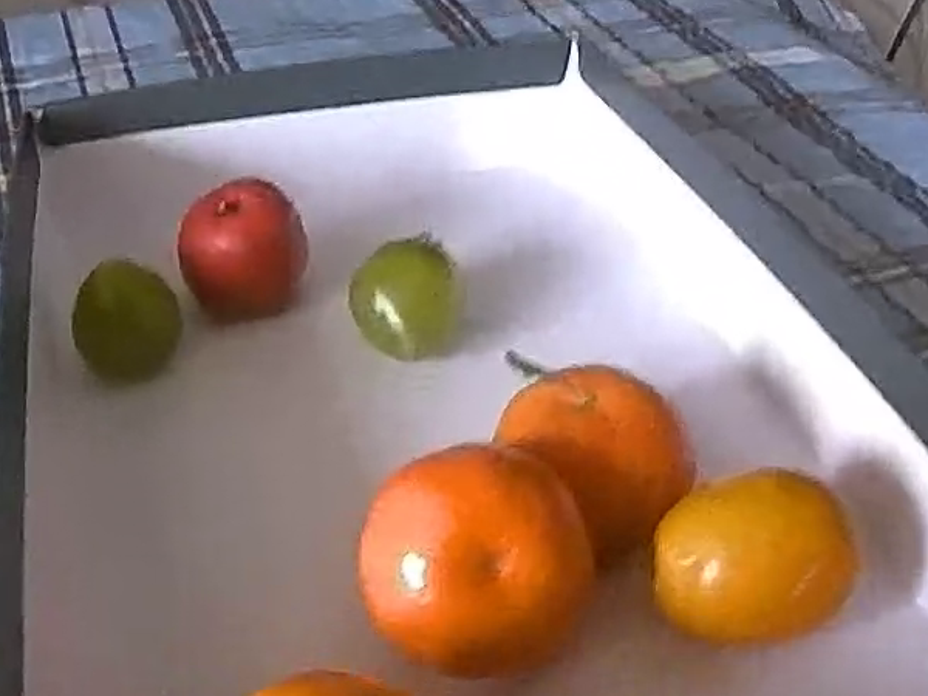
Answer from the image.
How far does the camera sit from the orange at [470, 563]?
A: 0.393 m B: 0.185 m C: 0.087 m
B

I'm wondering whether the orange at [470, 563] is less wide than 0.02 m.
A: No B: Yes
A

distance from camera to the red fruit at [238, 242]?
A: 0.551 m B: 0.278 m
B

Can you tell whether the red fruit at [238, 242] is broader than 0.016 m?
A: Yes B: No
A

